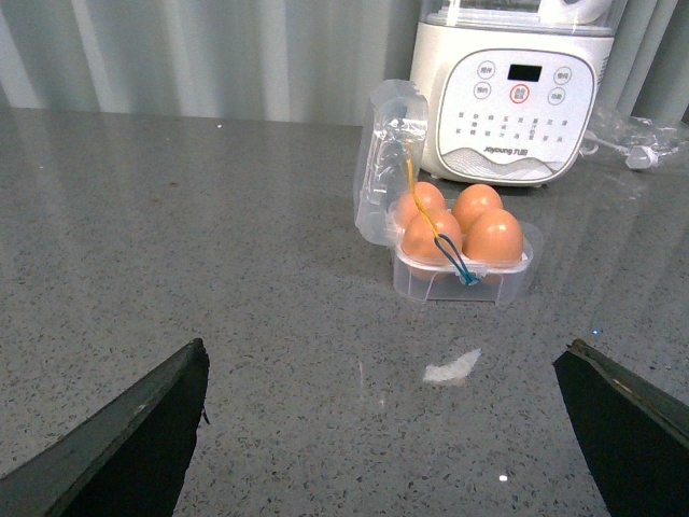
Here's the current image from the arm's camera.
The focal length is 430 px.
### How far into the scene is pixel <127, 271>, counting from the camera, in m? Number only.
0.334

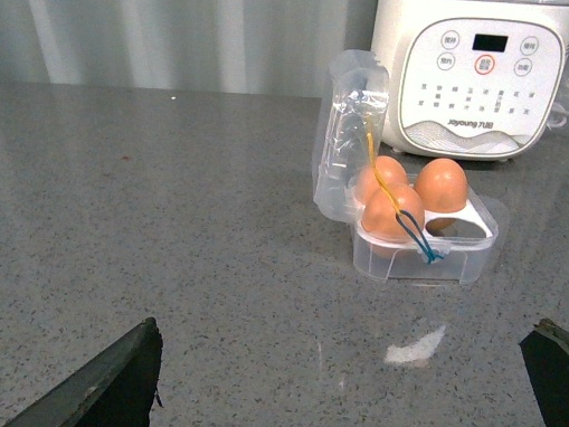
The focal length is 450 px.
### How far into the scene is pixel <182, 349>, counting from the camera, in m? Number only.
0.253

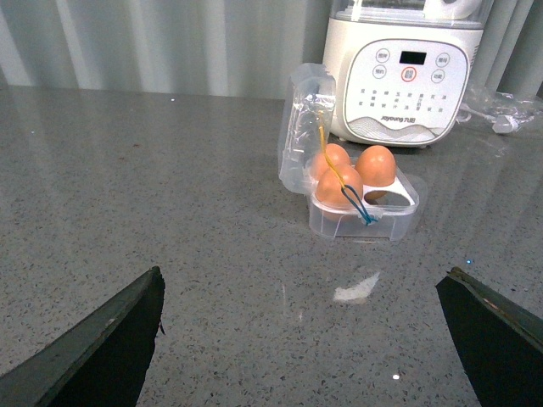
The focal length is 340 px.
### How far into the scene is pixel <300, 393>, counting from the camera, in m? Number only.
0.193

